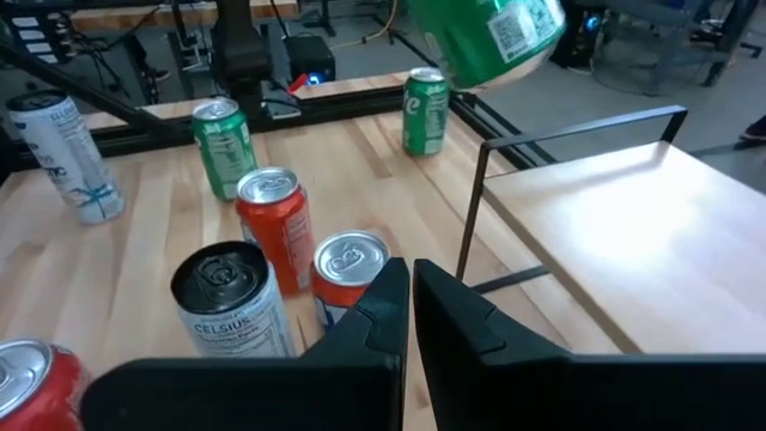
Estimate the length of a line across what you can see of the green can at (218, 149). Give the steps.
Actual size ≈ 6.1 cm
Opposite edges: (201, 154), (251, 142)
Size in pixels = √((251 − 201)² + (154 − 142)²) = 51 px
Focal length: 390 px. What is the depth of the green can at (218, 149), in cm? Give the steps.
Distance = focal length × actual size ÷ size in pixels = 390 × 6.1 ÷ 51 = 46.6 cm
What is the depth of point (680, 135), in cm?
237.8
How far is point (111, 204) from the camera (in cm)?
49.2
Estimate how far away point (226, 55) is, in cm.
56.8
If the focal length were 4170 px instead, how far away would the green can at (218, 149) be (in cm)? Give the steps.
Distance = focal length × actual size ÷ size in pixels = 4170 × 6.1 ÷ 51 = 498.8 cm
